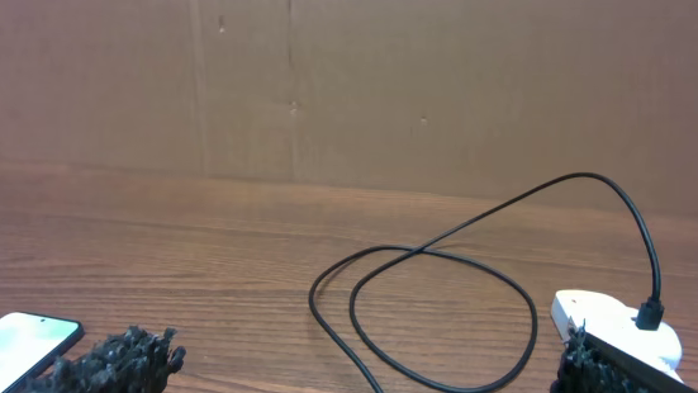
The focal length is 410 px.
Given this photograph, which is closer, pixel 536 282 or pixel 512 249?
pixel 536 282

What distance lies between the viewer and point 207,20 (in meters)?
0.585

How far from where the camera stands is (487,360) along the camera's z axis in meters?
0.329

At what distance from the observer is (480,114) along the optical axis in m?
0.576

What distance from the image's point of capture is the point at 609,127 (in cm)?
55.5

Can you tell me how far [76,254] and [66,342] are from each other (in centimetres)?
15.7

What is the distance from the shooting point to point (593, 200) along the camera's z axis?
1.958ft

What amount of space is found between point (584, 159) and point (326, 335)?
457mm

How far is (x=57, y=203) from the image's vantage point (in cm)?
57.6

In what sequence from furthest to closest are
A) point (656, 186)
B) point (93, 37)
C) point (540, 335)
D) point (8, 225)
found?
point (93, 37) > point (656, 186) > point (8, 225) > point (540, 335)

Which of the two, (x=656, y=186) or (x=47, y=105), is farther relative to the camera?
(x=47, y=105)

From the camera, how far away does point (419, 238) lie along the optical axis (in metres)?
0.507

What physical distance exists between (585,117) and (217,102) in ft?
1.747

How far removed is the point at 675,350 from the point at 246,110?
1.873ft

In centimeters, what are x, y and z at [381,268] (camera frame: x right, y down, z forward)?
(3.6, 7.8, 44.5)

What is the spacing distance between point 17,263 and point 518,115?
0.630 meters

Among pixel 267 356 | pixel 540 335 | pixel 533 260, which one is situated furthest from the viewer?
pixel 533 260

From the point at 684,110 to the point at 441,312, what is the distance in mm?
455

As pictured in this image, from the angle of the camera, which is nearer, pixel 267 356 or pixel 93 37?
pixel 267 356

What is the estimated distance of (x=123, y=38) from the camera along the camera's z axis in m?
0.613

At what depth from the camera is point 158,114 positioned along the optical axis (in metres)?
0.651

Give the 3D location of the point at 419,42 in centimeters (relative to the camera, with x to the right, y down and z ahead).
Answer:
(9.6, -20.8, 55.3)

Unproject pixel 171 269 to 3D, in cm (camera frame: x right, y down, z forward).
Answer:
(-18.7, 7.7, 44.0)
